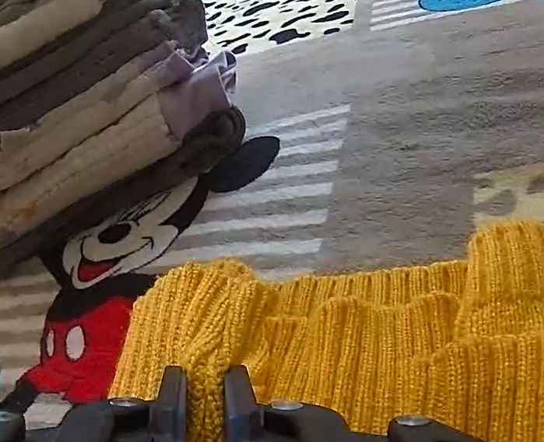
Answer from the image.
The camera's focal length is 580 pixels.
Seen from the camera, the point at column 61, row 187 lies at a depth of 0.382 m.
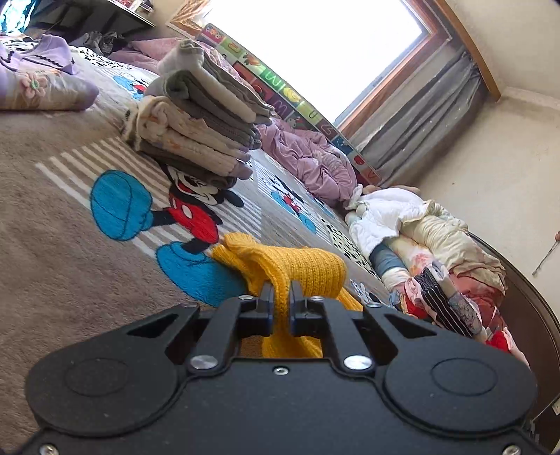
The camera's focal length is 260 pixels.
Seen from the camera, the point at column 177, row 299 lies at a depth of 0.210 m.
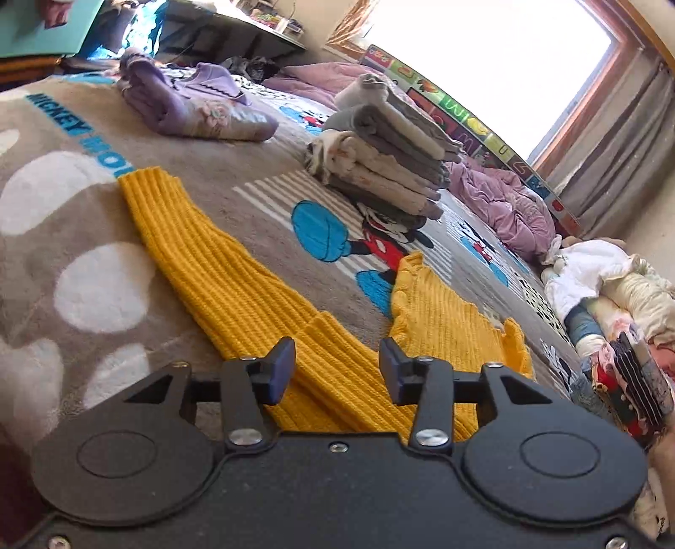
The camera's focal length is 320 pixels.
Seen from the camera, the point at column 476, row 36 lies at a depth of 1.359 m.
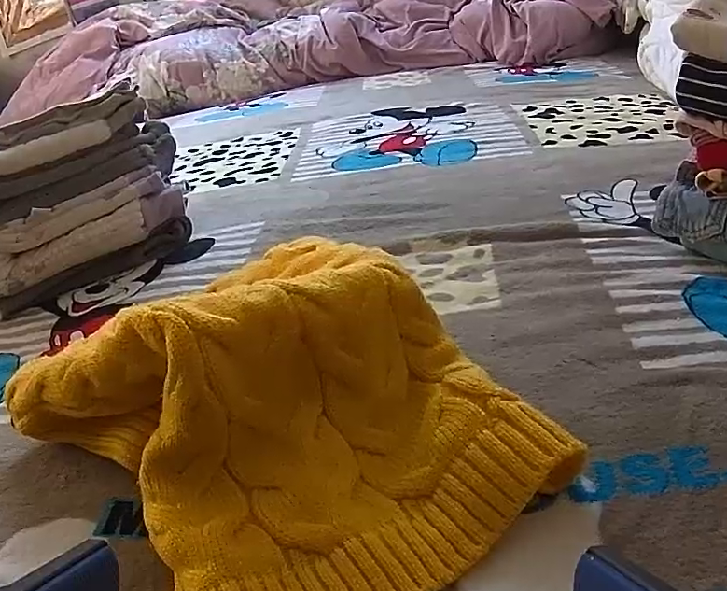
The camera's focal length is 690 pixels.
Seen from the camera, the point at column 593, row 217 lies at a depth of 0.629 m.
